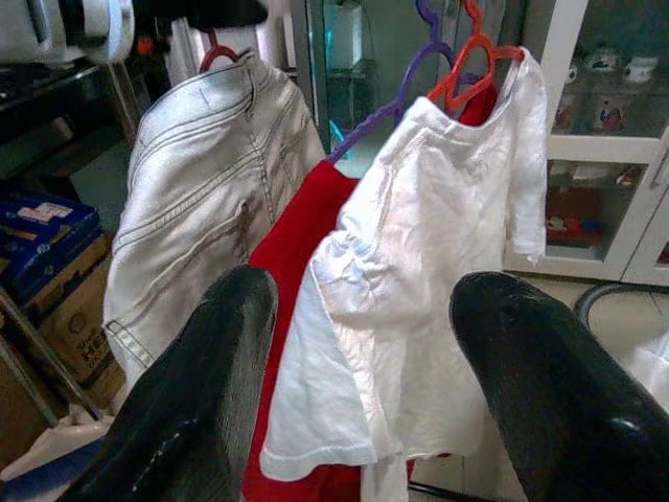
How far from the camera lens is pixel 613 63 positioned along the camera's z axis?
2.944ft

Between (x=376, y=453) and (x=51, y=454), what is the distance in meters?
0.920

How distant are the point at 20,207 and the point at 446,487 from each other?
1.070 m

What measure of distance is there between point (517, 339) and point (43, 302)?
961mm

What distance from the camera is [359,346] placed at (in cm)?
25.7

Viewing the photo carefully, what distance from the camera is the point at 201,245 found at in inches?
14.44

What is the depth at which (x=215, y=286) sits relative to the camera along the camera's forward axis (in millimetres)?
87

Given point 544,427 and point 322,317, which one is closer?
point 544,427

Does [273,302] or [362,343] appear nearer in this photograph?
[273,302]

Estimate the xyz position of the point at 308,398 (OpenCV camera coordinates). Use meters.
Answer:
(-0.014, 0.097, 0.265)

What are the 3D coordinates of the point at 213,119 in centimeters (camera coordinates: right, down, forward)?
(-9.6, -10.4, 34.6)

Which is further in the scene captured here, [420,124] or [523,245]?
[523,245]

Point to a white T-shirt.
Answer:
[419,261]

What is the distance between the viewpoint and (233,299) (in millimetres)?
80

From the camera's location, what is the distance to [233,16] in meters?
0.281

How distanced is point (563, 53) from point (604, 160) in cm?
26.6

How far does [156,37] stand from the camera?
0.282m

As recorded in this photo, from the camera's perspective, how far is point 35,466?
88.0 centimetres
